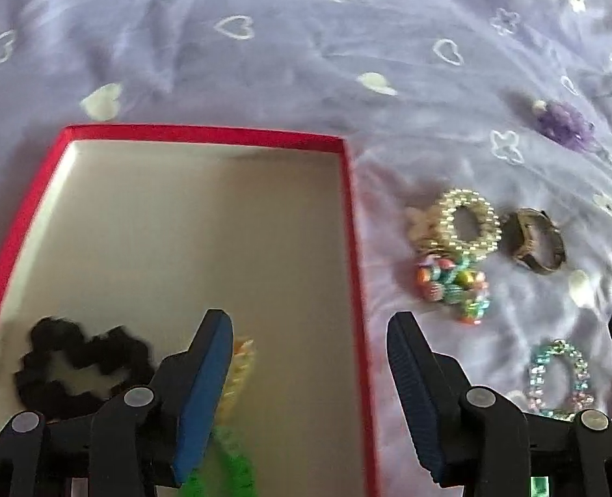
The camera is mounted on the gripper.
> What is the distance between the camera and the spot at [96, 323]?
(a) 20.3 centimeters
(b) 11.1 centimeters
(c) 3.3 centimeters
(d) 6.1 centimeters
(a)
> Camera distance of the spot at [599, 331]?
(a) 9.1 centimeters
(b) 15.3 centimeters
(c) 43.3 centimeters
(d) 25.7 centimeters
(d)
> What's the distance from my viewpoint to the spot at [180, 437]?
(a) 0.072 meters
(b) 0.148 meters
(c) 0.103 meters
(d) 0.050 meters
(a)
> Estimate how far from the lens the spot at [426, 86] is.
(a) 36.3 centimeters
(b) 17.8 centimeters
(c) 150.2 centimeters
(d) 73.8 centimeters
(a)
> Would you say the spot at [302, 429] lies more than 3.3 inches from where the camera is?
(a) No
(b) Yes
(b)
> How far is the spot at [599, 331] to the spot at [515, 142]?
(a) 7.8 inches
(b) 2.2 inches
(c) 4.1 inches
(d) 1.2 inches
(a)
